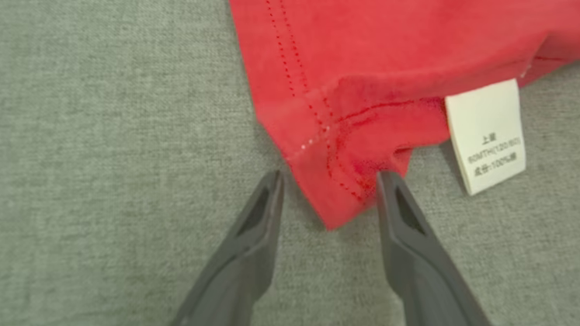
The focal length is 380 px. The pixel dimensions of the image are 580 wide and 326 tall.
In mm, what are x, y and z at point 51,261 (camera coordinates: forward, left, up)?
(98, 58, -24)

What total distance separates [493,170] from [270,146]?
6.9 cm

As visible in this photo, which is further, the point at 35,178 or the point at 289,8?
the point at 289,8

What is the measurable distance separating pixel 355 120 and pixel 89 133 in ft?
0.249

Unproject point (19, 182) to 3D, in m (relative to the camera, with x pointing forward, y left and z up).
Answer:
(0.103, 0.070, -0.005)

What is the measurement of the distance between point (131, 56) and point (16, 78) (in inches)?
1.28

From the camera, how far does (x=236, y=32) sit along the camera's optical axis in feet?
0.415

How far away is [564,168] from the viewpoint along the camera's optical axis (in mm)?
119

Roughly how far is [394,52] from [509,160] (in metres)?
0.052

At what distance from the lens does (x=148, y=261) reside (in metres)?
0.099

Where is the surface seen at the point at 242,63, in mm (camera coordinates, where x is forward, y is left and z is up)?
(123, 15, 32)

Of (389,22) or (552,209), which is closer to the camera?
(552,209)

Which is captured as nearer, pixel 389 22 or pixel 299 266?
pixel 299 266

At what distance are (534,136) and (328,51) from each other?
77 millimetres

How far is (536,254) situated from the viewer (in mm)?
109

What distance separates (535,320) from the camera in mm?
103

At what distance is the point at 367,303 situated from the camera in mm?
100

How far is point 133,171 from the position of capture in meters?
0.107

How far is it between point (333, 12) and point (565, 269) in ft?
0.374

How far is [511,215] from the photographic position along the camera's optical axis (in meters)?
0.112

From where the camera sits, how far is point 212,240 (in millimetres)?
102
